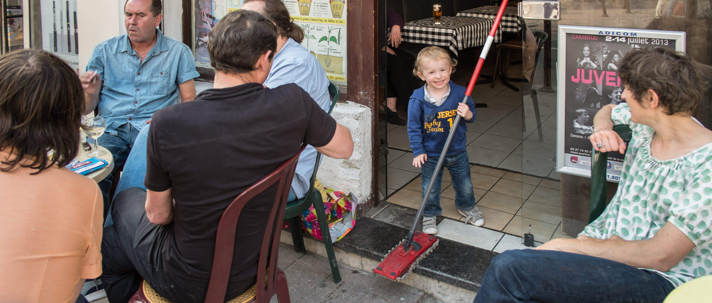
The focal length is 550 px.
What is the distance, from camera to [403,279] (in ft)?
9.12

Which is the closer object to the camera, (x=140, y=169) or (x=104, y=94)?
(x=140, y=169)

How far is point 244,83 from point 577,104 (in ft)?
5.25

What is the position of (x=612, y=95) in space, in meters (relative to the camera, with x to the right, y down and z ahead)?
(1.13, -0.25, 2.44)

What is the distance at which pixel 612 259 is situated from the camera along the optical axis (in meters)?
1.79

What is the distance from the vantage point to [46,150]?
150 cm

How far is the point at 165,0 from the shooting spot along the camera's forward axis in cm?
409

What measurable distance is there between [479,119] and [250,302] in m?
4.09

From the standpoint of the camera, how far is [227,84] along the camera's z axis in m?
1.75

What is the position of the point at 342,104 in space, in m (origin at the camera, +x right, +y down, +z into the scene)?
(-0.08, -0.29, 3.37)

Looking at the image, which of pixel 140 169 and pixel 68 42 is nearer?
pixel 140 169

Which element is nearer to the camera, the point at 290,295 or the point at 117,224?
the point at 117,224

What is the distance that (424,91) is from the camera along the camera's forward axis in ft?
10.3

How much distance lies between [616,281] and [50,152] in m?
1.86

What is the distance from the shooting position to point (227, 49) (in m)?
1.71

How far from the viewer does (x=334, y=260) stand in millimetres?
2955

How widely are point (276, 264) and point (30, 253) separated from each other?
82 centimetres

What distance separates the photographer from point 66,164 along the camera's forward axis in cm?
152

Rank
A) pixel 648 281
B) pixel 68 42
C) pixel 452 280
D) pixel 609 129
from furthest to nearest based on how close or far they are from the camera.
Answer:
pixel 68 42 > pixel 452 280 > pixel 609 129 > pixel 648 281

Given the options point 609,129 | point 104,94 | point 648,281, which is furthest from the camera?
point 104,94

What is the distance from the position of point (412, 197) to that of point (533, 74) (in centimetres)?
137

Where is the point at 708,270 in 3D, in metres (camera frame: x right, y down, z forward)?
(1.12, 0.38, 1.76)

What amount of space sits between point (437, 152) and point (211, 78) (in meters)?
1.86
